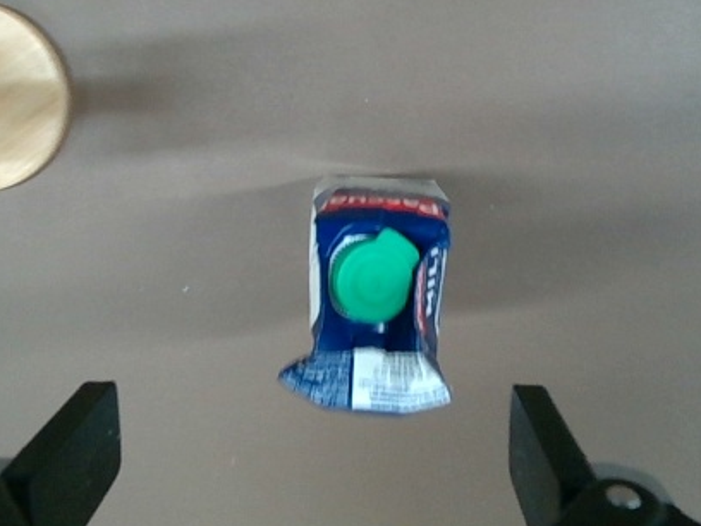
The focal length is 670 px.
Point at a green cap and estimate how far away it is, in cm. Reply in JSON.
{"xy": [371, 269], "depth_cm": 25.3}
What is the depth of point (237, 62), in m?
0.44
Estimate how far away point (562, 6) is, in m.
0.43
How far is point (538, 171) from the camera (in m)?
0.44
